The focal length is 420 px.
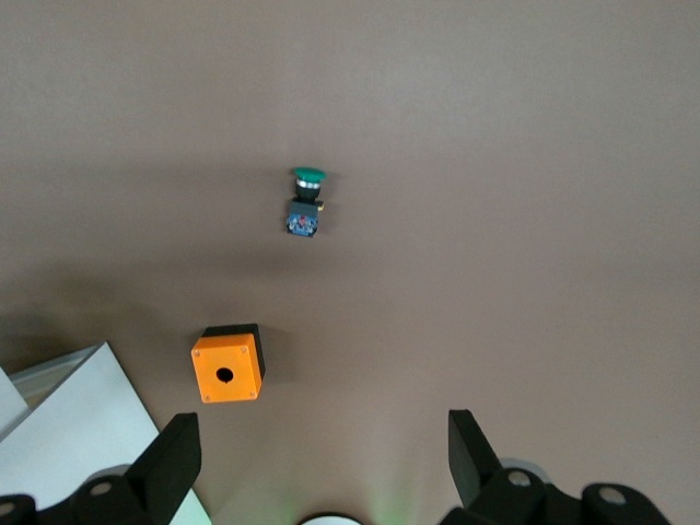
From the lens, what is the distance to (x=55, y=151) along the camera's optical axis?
1.646ft

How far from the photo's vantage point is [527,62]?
1.570 feet

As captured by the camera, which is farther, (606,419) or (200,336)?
(606,419)

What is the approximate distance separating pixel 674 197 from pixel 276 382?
1.900ft

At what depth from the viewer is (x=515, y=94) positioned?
489mm

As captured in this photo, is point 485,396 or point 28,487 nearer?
point 28,487

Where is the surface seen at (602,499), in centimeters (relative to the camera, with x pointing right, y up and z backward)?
(5.6, -5.3, -9.5)

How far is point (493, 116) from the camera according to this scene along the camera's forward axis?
0.496m

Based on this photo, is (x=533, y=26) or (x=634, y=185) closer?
(x=533, y=26)

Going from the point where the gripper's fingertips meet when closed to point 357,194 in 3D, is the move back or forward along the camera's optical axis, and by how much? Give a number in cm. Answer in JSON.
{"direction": "forward", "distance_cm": 35.9}

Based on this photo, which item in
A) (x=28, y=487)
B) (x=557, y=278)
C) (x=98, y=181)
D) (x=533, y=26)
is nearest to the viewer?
(x=28, y=487)

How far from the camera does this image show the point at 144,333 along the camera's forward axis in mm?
577

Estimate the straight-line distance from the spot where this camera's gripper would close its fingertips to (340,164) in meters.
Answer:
0.392

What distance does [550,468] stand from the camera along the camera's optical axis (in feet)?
2.168

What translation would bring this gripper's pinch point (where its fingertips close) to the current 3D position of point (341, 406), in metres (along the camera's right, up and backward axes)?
(-0.005, -0.148, -0.455)

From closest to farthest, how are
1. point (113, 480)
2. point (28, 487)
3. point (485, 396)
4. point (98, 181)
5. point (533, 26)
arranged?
point (113, 480), point (28, 487), point (533, 26), point (98, 181), point (485, 396)

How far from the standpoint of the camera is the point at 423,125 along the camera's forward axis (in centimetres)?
49.9

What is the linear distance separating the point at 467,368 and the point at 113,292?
1.627 ft

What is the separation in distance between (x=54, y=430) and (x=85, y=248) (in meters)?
0.220

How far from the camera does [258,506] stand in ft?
2.218

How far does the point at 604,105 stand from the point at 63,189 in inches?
25.94

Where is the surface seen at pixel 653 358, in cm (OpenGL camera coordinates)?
(43.2, -13.5, -60.1)

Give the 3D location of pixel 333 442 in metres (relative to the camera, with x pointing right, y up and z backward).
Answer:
(-0.029, -0.270, -0.639)

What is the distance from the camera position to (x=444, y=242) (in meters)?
0.544

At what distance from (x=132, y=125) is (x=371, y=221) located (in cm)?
30.5

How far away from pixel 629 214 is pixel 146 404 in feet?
2.329

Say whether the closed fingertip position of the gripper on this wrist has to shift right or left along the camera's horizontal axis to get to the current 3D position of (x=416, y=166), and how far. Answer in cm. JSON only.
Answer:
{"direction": "right", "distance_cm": 8.8}
